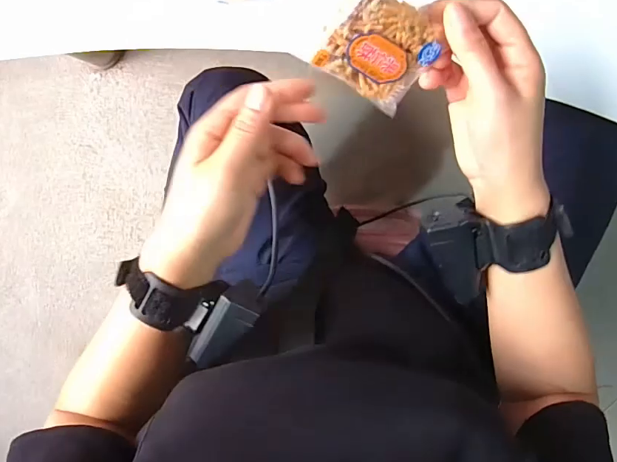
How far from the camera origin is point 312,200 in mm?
545

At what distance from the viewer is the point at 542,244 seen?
10.70 inches

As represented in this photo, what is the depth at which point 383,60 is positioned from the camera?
0.855ft

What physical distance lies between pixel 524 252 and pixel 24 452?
35.4cm

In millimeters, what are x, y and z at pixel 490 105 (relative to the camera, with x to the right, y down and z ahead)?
(109, -71, 243)

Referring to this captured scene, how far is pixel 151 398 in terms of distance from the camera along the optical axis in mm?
306

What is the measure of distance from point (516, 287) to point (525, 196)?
2.78 inches

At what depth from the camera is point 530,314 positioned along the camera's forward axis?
295 millimetres

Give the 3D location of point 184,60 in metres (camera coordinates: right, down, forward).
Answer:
(-0.240, -0.352, 0.859)

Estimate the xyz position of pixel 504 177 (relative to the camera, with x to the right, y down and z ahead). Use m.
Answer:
(0.123, -0.033, 0.263)

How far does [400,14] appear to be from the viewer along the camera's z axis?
23.7cm

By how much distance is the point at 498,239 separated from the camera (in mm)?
288

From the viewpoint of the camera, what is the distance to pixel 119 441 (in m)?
0.26

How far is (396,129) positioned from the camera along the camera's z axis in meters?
0.87
